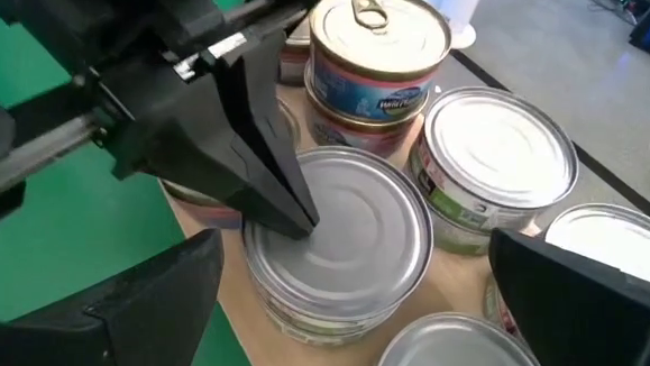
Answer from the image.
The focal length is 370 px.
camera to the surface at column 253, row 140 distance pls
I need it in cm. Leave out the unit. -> 14.9
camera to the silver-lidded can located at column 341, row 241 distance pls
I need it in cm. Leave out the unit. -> 15.9
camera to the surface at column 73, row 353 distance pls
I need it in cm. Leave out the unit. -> 5.2
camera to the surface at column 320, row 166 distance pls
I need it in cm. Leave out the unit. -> 18.1
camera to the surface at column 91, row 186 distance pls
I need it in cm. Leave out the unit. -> 28.1
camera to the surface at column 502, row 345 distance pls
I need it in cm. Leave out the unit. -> 17.0
